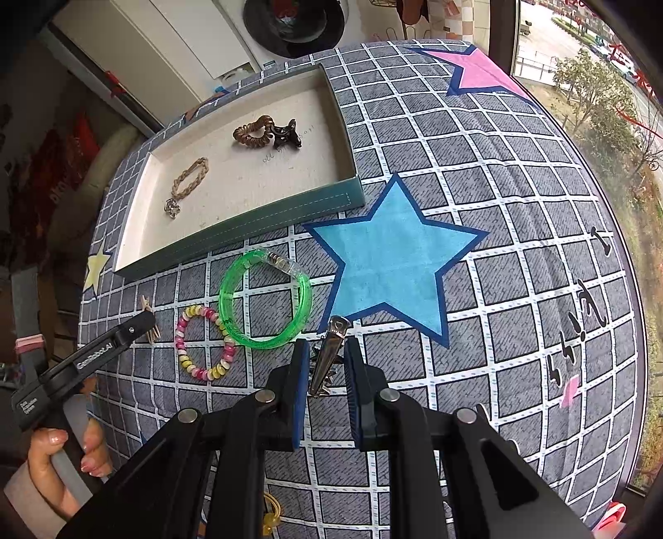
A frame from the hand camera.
range to the point at [377, 170]: 19.6 centimeters
range to the point at [131, 217]: 25.9 centimeters
range to the point at [284, 98]: 26.4 centimeters
range to the point at [458, 163]: 17.7 centimeters
range to the point at [504, 245]: 15.0 centimeters
